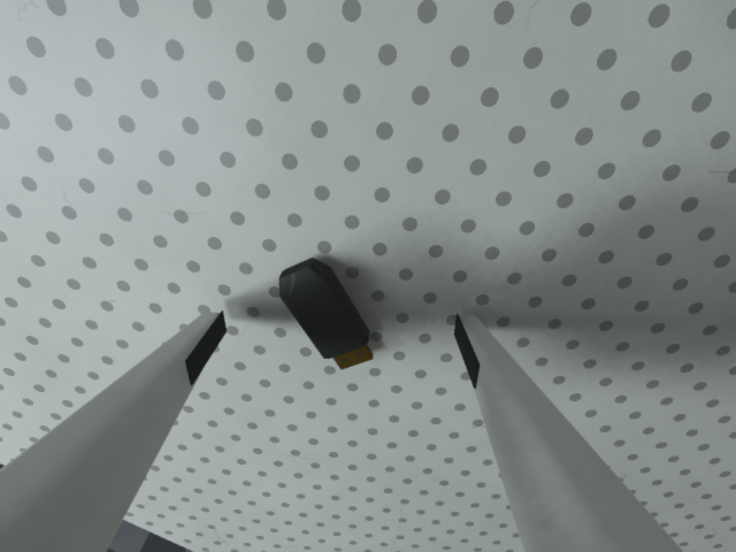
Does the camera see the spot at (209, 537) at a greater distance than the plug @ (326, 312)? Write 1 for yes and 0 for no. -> 1
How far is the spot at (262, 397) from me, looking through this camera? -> about 16.6cm
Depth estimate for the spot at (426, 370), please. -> about 15.4cm
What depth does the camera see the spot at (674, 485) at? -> about 18.6cm
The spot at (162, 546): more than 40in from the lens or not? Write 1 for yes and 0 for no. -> 0
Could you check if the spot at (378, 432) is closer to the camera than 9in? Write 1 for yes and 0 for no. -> 1
